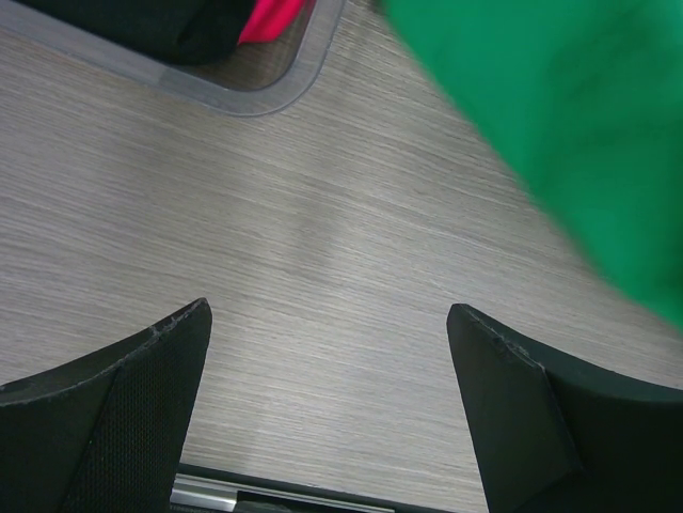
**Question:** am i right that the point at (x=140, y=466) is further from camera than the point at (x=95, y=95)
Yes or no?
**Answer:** No

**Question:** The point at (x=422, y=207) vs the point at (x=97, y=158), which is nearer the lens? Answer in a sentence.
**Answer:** Of the point at (x=422, y=207) and the point at (x=97, y=158), the shallower in depth is the point at (x=97, y=158).

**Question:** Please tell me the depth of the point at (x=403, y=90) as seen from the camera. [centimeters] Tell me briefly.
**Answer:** Measured from the camera, the point at (x=403, y=90) is 31.0cm away.

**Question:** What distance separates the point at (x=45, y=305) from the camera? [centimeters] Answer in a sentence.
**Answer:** In this image, the depth of the point at (x=45, y=305) is roughly 27.9cm.

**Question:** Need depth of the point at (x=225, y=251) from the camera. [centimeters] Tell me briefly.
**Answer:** The camera is separated from the point at (x=225, y=251) by 29.8cm.

